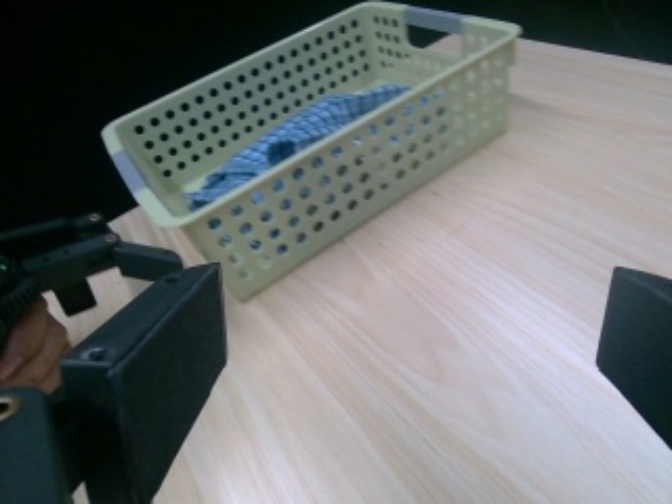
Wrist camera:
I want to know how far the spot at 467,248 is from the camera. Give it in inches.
11.9 in
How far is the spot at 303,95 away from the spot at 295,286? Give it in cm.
24.7 cm
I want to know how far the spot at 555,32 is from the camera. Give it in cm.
140.8 cm
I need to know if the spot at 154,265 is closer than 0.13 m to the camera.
Nope
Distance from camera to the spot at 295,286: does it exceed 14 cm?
Yep
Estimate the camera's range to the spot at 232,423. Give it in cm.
26.1 cm
